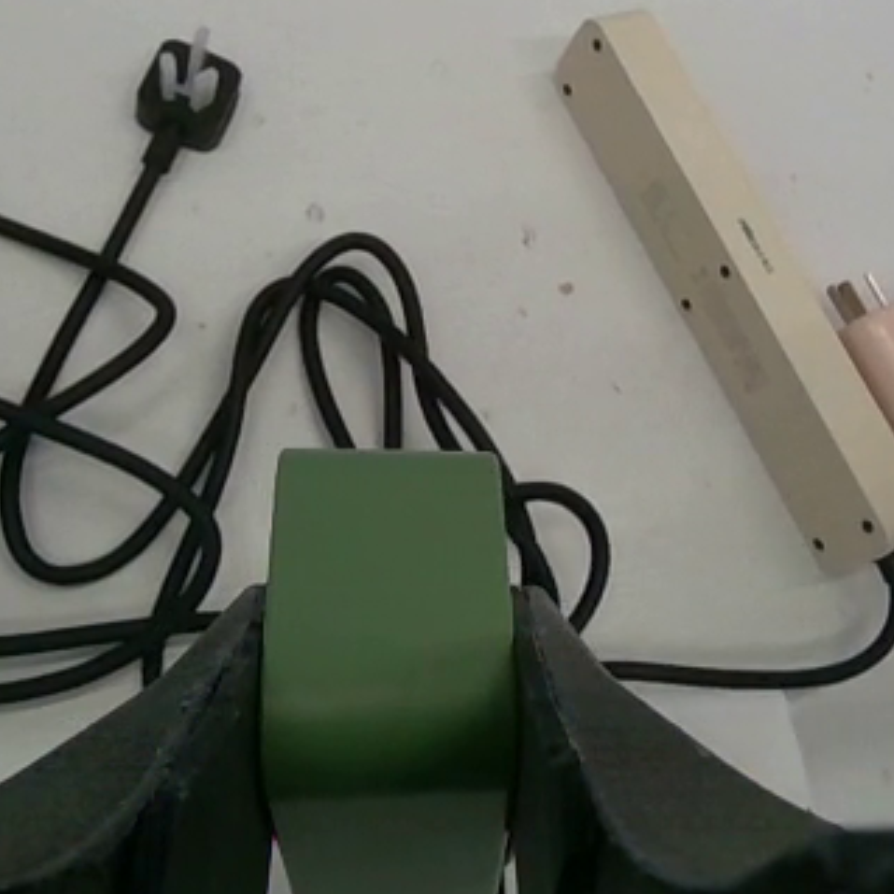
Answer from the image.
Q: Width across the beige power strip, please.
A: 0.050 m
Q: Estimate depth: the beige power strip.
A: 0.418 m
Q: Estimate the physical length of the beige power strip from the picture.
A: 0.244 m
